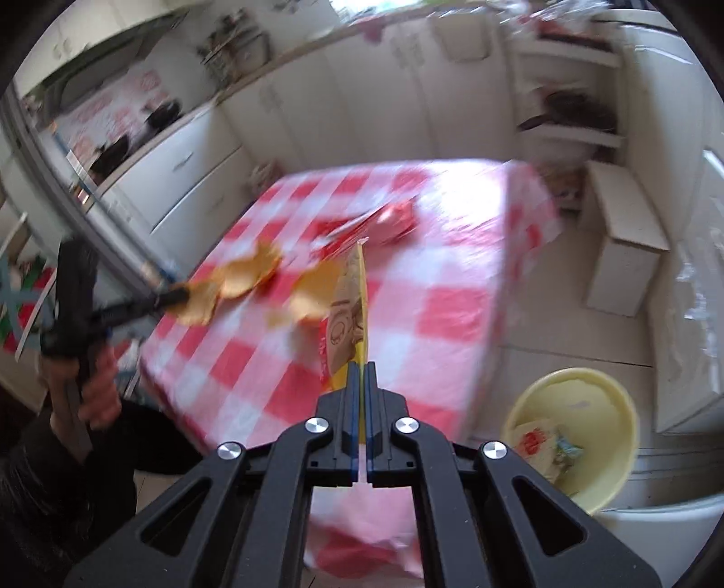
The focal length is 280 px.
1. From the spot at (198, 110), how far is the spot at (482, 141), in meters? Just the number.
1.47
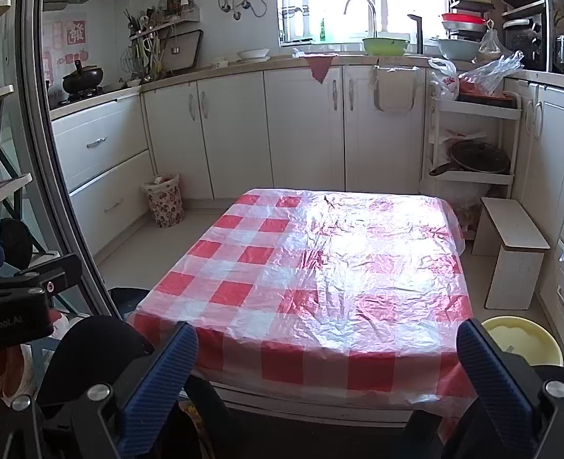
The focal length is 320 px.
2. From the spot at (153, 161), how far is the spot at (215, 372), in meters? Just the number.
1.65
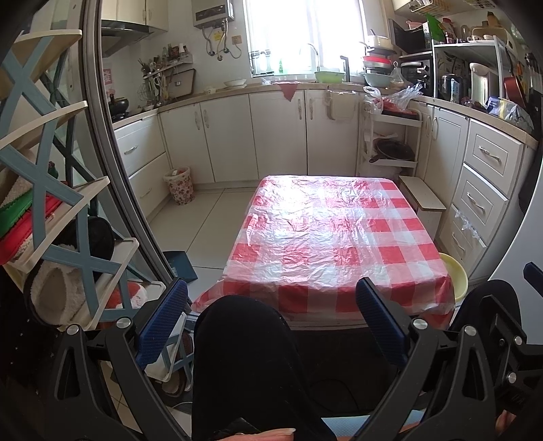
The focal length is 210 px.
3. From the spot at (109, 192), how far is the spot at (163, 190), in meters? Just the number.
1.18
